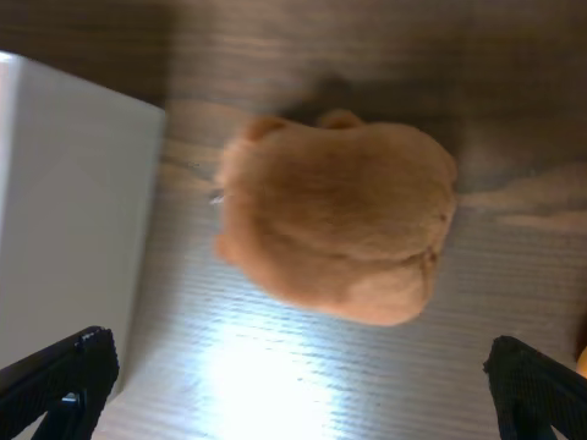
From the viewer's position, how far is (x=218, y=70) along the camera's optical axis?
230mm

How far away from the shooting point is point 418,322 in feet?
0.713

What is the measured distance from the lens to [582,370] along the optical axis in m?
0.189

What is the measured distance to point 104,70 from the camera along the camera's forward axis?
0.801ft

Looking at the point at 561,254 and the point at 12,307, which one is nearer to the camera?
the point at 12,307

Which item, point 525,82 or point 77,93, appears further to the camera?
point 525,82

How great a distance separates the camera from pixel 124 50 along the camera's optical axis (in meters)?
0.241

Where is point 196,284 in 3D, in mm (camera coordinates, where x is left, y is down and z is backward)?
(59, 39, -242)

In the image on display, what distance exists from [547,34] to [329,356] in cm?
20.4

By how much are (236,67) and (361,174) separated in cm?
11.5

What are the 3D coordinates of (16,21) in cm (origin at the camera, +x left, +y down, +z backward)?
(17.8, -12.8, -25.4)

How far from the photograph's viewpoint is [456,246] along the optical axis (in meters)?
0.210

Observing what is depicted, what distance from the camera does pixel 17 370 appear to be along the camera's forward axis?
7.3 cm

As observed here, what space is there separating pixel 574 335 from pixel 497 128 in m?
0.114

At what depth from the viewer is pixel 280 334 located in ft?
0.767

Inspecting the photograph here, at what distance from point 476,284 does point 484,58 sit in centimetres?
11.8

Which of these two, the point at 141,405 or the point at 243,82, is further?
the point at 141,405

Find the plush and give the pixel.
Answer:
(332, 220)
